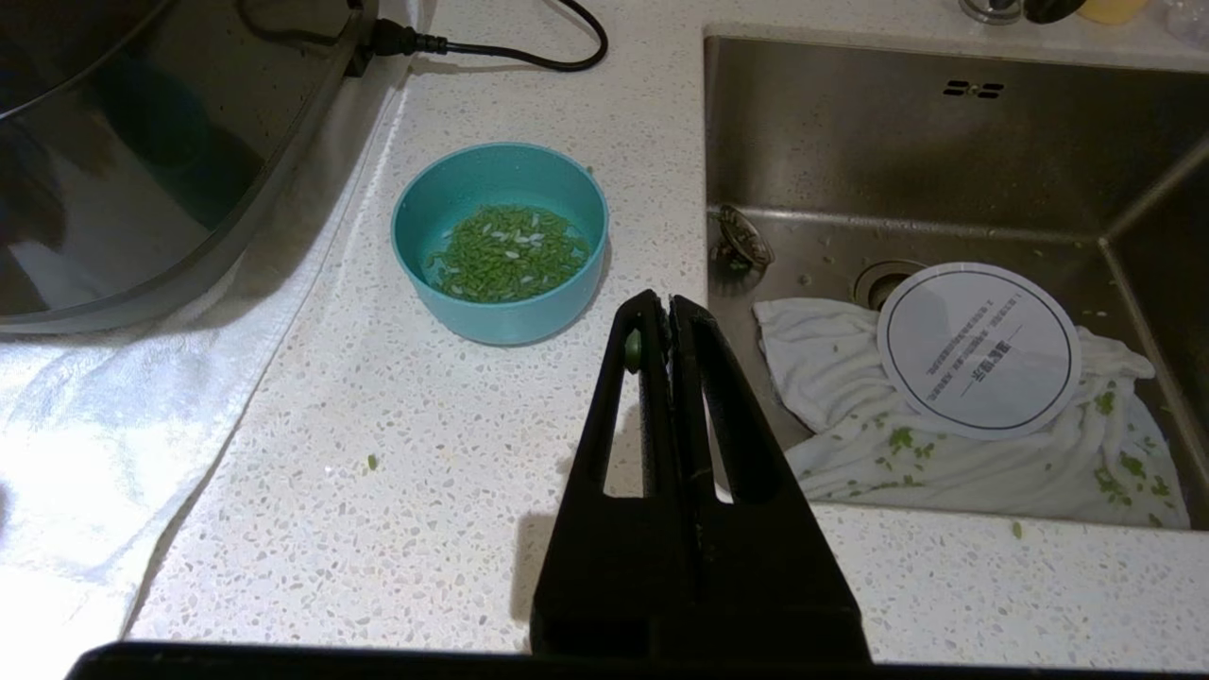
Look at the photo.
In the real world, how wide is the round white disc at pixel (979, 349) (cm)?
It measures about 18 centimetres.
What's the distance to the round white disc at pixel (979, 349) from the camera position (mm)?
Its depth is about 568 millimetres.
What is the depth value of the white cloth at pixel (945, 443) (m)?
It's about 0.54 metres away.
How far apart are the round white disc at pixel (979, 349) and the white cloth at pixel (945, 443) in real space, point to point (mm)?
Around 101 millimetres.
